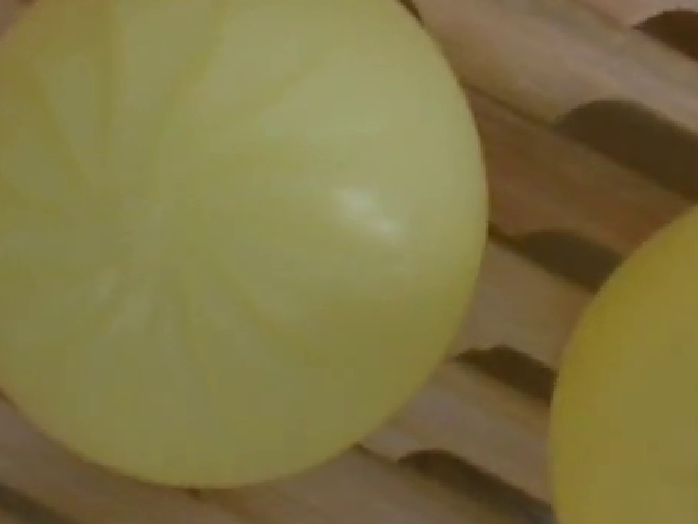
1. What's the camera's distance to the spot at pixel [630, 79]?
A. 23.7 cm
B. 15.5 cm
B
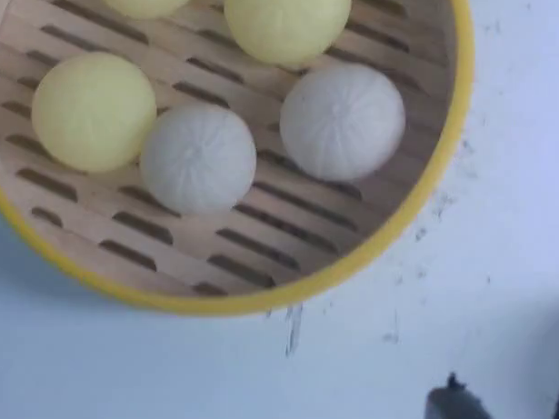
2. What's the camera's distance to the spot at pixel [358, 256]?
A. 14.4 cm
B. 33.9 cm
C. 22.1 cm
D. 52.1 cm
B
